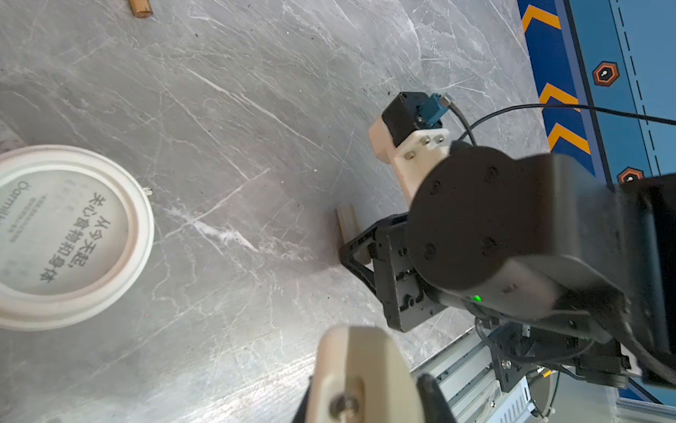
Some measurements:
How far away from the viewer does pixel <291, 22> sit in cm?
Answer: Measured from the camera, pixel <291, 22> is 34.3 cm away.
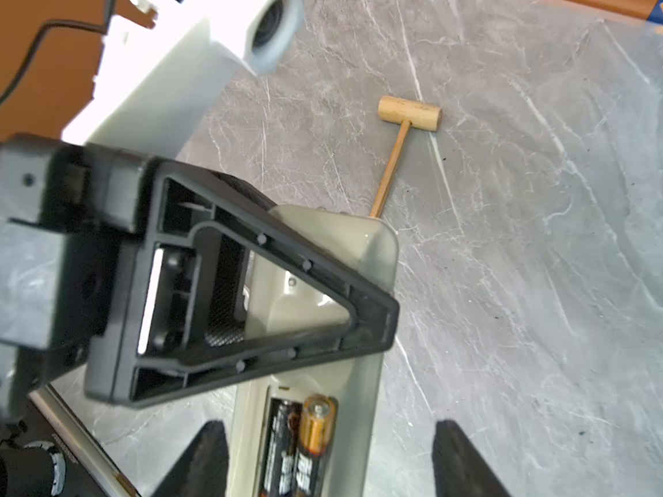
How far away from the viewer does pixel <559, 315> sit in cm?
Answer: Measured from the camera, pixel <559, 315> is 36.7 cm away.
